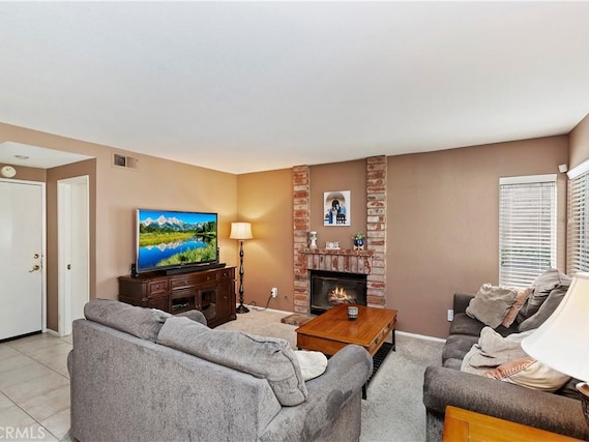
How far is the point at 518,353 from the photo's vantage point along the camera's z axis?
1.77 metres

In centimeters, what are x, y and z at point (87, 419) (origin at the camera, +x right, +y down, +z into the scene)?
(-126, 121, 199)

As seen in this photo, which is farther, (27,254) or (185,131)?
(27,254)

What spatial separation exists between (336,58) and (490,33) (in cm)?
79

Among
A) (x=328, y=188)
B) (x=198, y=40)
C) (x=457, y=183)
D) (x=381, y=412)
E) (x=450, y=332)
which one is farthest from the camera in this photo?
(x=328, y=188)

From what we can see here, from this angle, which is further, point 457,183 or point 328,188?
point 328,188

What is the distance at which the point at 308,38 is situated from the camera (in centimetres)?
169

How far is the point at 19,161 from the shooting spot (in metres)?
4.02

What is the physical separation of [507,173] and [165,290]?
423 centimetres

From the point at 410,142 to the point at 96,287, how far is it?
4.01 m

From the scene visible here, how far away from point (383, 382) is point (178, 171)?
379 centimetres

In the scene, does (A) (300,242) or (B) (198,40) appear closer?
(B) (198,40)

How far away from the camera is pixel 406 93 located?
7.84ft

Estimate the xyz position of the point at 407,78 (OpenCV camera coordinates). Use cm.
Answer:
(74, -94, 214)

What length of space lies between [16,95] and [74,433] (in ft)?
7.90

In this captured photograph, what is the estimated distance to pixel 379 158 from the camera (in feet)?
14.6

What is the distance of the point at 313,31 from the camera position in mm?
1623

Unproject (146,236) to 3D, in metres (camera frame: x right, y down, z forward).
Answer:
(-1.84, 0.19, 4.07)

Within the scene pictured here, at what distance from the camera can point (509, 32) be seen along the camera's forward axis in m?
1.63

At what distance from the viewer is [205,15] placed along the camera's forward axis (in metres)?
1.49

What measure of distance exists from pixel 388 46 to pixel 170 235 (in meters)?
3.57

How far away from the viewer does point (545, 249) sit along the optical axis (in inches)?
138

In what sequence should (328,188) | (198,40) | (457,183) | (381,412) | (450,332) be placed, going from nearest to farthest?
(198,40) < (381,412) < (450,332) < (457,183) < (328,188)
